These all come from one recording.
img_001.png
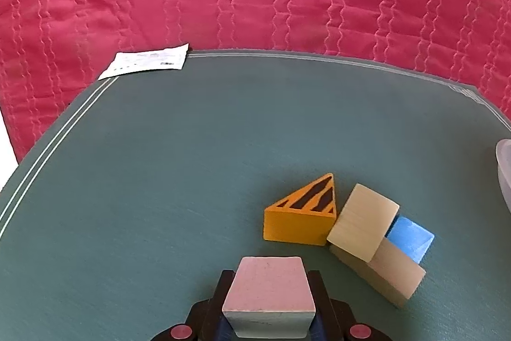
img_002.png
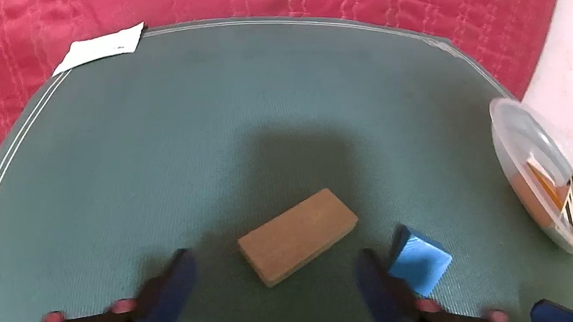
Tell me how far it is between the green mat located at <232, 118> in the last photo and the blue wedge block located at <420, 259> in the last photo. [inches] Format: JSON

{"value_in": 6.6}

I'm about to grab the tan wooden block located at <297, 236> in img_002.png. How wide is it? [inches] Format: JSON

{"value_in": 1.1}

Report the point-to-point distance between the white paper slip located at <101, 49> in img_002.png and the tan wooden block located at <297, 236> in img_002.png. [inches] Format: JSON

{"value_in": 15.6}

